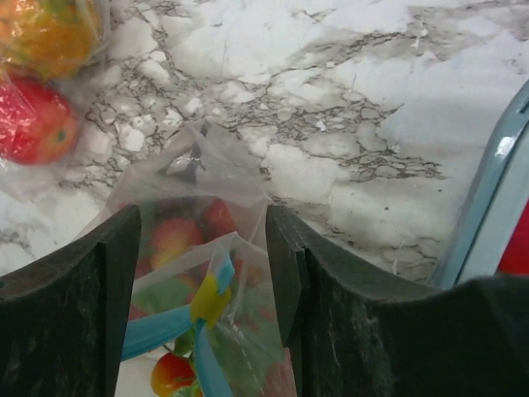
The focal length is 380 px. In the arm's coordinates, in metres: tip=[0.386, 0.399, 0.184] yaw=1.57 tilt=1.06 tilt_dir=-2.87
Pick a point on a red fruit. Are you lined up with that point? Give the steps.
Red fruit: at (172, 373)
Where the gripper would land if lowered vertically: (298, 211)
Error right in the picture ≈ -0.050 m
Error up in the picture ≈ -0.090 m
Picture right, in the arm's axes = (cos(yaw), sin(yaw)) = (cos(1.57), sin(1.57)) = (0.001, 1.000)
Picture up, in the arm's axes = (-sin(yaw), cos(yaw)) = (-1.000, 0.001)
Move = error right * picture right + error up * picture up = -0.050 * (0.001, 1.000) + (-0.090) * (-1.000, 0.001) = (0.090, -0.050) m
New position = tip + move = (0.386, 0.399) + (0.090, -0.050) = (0.476, 0.349) m
Length of the move = sqrt(0.090^2 + (-0.050)^2) = 0.103 m
Lined up (within 0.02 m)? 0.103 >= 0.02, so no
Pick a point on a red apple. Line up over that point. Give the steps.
Red apple: at (27, 122)
Where the gripper would land if lowered vertically: (298, 211)
Error right in the picture ≈ -0.211 m
Error up in the picture ≈ 0.077 m
Picture right, in the arm's axes = (cos(yaw), sin(yaw)) = (cos(1.57), sin(1.57)) = (0.001, 1.000)
Picture up, in the arm's axes = (-sin(yaw), cos(yaw)) = (-1.000, 0.001)
Move = error right * picture right + error up * picture up = -0.211 * (0.001, 1.000) + 0.077 * (-1.000, 0.001) = (-0.077, -0.211) m
New position = tip + move = (0.386, 0.399) + (-0.077, -0.211) = (0.309, 0.188) m
Length of the move = sqrt((-0.077)^2 + (-0.211)^2) = 0.225 m
Lined up before the move (within 0.02 m)? 0.225 >= 0.02, so no
